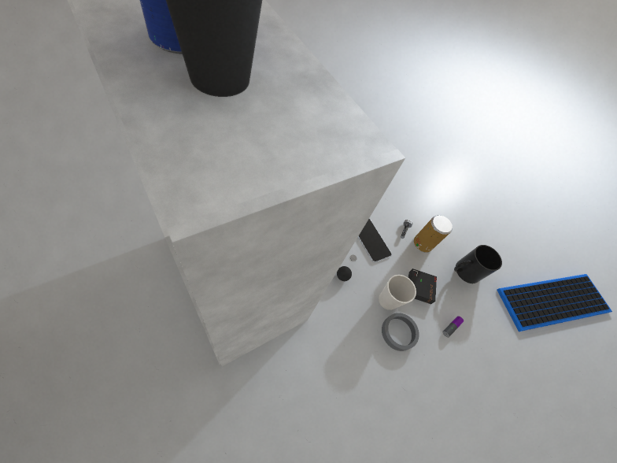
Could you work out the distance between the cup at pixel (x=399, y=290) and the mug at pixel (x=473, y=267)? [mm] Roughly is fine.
about 239 millimetres
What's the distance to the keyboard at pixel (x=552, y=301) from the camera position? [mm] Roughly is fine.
about 976 millimetres
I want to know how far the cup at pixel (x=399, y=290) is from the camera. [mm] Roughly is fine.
about 885 millimetres
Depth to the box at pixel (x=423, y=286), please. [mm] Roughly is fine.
about 915 millimetres
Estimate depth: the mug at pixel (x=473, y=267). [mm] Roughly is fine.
about 926 millimetres
